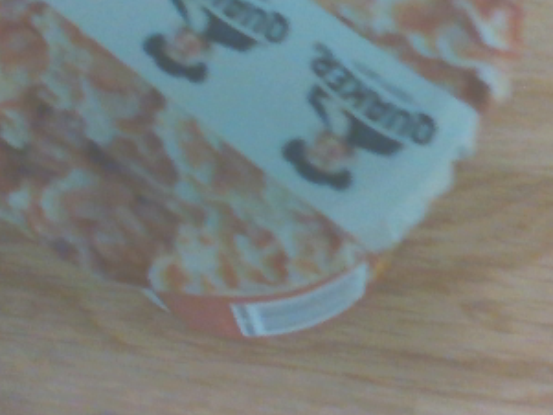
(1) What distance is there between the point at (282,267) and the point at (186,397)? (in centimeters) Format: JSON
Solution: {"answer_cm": 6.8}
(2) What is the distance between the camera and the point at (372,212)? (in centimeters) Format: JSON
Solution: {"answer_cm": 17.5}
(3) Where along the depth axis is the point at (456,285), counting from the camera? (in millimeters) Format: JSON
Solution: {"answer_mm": 238}
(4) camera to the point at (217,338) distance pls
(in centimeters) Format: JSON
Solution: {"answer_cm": 23.6}
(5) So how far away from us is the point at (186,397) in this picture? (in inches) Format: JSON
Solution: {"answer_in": 9.2}
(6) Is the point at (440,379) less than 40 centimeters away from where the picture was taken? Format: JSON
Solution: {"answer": true}
